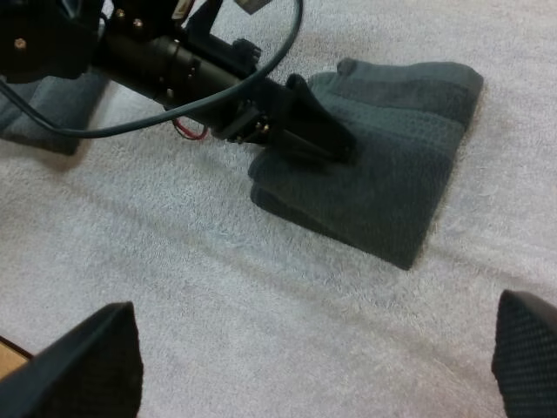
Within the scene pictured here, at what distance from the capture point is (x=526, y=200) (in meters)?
0.386

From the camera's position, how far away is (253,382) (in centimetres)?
40.4

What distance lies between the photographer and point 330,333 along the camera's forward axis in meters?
0.398

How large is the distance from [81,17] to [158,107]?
0.239 metres

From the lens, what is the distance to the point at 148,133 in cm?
52.4

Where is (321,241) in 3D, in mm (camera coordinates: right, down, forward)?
(30, 20, 425)

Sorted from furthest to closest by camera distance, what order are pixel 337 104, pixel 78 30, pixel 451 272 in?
pixel 337 104
pixel 451 272
pixel 78 30

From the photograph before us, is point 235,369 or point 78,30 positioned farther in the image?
point 235,369

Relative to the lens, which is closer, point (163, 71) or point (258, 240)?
point (163, 71)

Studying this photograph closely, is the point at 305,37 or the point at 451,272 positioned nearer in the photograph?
the point at 451,272

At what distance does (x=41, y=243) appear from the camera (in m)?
0.521

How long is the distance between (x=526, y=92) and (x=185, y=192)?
29.6cm

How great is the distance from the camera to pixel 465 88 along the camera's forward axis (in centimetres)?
41.0

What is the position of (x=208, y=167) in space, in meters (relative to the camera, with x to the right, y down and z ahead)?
(-0.070, -0.046, 0.487)

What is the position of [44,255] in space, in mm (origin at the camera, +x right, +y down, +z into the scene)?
(-231, 37, 515)

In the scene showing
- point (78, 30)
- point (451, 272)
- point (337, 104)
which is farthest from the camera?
point (337, 104)

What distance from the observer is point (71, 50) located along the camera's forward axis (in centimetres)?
30.3

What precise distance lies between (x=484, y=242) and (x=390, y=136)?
0.355 feet

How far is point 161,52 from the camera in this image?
324 millimetres

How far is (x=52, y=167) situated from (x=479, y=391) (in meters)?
0.450

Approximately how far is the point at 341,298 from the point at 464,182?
5.05 inches

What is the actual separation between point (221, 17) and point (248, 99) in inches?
9.47

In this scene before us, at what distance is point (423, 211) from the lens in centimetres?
39.7
